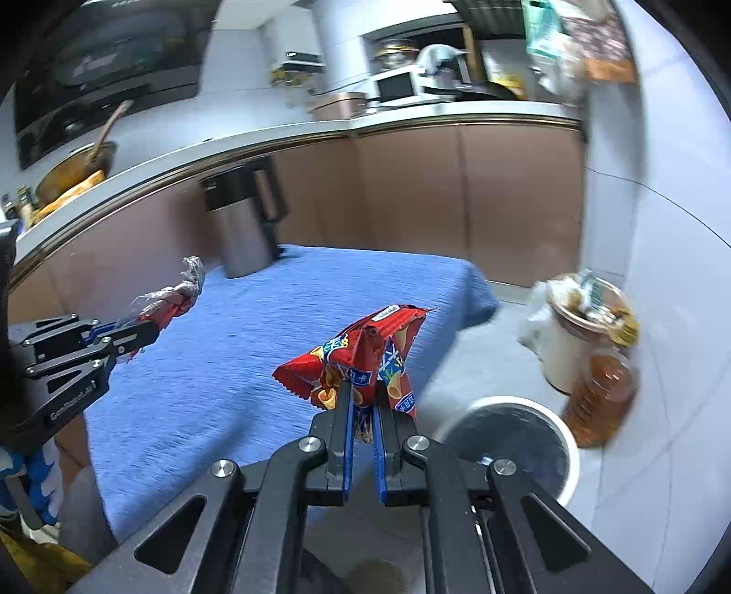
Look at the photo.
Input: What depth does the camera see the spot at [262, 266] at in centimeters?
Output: 58.7 cm
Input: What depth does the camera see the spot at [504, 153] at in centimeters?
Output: 75.2 cm
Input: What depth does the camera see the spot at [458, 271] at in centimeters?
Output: 41.1 cm
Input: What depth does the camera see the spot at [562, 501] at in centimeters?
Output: 24.6 cm
